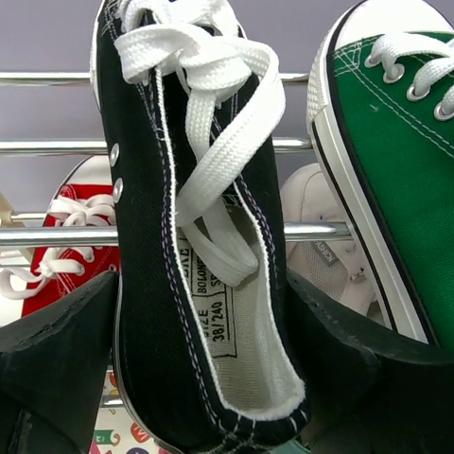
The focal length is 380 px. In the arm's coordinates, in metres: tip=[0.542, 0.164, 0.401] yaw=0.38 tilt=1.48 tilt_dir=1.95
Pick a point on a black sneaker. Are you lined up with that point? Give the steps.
Black sneaker: pixel (211, 382)
Spot straight below the gripper: (198, 278)
Offset right in the picture ≈ 0.004 m
Offset up in the picture ≈ -0.048 m
Picture right, in the arm's axes = (cos(yaw), sin(yaw)) = (cos(0.38), sin(0.38)) = (0.929, 0.371)
Picture up, in the arm's axes = (-sin(yaw), cos(yaw)) = (-0.371, 0.929)
Move = offset right * picture right + offset up * picture up = 0.004 * (0.929, 0.371) + (-0.048) * (-0.371, 0.929) = (0.022, -0.043) m
New position = tip + move = (0.542, 0.164) + (0.022, -0.043) = (0.564, 0.121) m
Length of the move = sqrt(0.022^2 + (-0.043)^2) = 0.048 m
Lined up (within 0.02 m)? 0.048 >= 0.02, so no
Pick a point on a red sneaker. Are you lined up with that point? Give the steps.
Red sneaker: pixel (82, 202)
Spot straight below the gripper: (198, 278)
Offset right in the picture ≈ -0.100 m
Offset up in the picture ≈ 0.128 m
Picture right, in the arm's axes = (cos(yaw), sin(yaw)) = (cos(0.38), sin(0.38)) = (0.929, 0.371)
Picture up, in the arm's axes = (-sin(yaw), cos(yaw)) = (-0.371, 0.929)
Move = offset right * picture right + offset up * picture up = -0.100 * (0.929, 0.371) + 0.128 * (-0.371, 0.929) = (-0.140, 0.082) m
New position = tip + move = (0.542, 0.164) + (-0.140, 0.082) = (0.402, 0.246) m
Length of the move = sqrt((-0.140)^2 + 0.082^2) = 0.162 m
Lined up (within 0.02 m)? 0.162 >= 0.02, so no
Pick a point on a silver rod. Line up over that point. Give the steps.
Silver rod: pixel (26, 236)
Spot straight below the gripper: (198, 278)
Offset right in the picture ≈ -0.081 m
Offset up in the picture ≈ 0.027 m
Picture right, in the arm's axes = (cos(yaw), sin(yaw)) = (cos(0.38), sin(0.38)) = (0.929, 0.371)
Picture up, in the arm's axes = (-sin(yaw), cos(yaw)) = (-0.371, 0.929)
Move = offset right * picture right + offset up * picture up = -0.081 * (0.929, 0.371) + 0.027 * (-0.371, 0.929) = (-0.085, -0.005) m
New position = tip + move = (0.542, 0.164) + (-0.085, -0.005) = (0.457, 0.159) m
Length of the move = sqrt((-0.085)^2 + (-0.005)^2) = 0.085 m
Lined up before the move (within 0.02 m)? 0.085 >= 0.02, so no
